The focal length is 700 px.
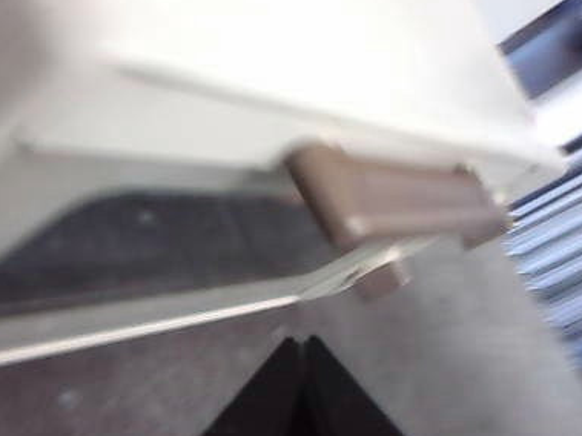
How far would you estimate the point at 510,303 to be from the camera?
0.885 meters

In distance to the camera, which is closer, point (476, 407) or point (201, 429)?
point (201, 429)

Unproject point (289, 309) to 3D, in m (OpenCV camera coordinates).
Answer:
(-0.001, 0.064, 0.494)

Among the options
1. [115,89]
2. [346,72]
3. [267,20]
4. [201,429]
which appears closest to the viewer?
[115,89]

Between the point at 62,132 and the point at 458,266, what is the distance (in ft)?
2.390

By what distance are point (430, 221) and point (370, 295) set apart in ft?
0.773

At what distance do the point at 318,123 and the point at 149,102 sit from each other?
0.179ft

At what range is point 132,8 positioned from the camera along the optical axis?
11.3 centimetres

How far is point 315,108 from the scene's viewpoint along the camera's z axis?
162mm

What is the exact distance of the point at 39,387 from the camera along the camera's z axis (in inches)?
12.20

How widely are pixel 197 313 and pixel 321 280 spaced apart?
0.292ft

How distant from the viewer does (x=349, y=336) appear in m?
0.539

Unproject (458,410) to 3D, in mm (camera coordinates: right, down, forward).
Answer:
(148, 170, 621)

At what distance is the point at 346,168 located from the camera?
0.598ft

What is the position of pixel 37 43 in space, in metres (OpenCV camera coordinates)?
(-0.037, -0.026, 0.103)

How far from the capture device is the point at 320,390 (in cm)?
9.8

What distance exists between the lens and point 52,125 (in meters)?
0.120

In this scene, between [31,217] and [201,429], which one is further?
[201,429]

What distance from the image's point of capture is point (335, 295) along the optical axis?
21.83 inches

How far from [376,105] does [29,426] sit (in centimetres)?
20.8

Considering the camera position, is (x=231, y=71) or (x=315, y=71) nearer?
(x=231, y=71)

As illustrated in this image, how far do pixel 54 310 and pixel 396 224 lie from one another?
0.124 meters

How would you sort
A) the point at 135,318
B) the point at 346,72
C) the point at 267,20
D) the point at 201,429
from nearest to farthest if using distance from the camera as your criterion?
the point at 267,20
the point at 346,72
the point at 135,318
the point at 201,429
